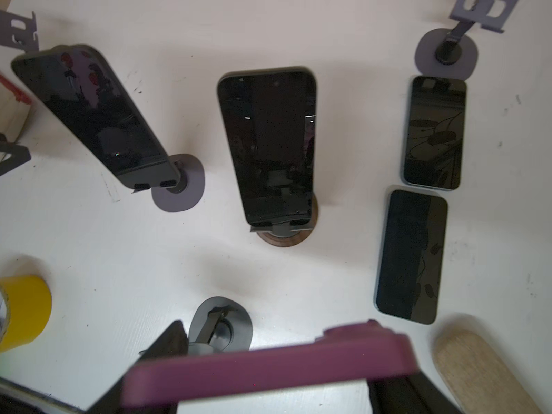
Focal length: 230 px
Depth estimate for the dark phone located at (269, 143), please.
That's 190 mm.

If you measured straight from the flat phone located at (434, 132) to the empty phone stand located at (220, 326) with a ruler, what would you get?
roughly 370 mm

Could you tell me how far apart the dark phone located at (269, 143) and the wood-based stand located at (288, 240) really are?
I'd say 150 mm.

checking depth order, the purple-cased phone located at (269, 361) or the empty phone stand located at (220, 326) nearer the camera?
The purple-cased phone, it seems.

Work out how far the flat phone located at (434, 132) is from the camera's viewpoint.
About 312 mm from the camera.

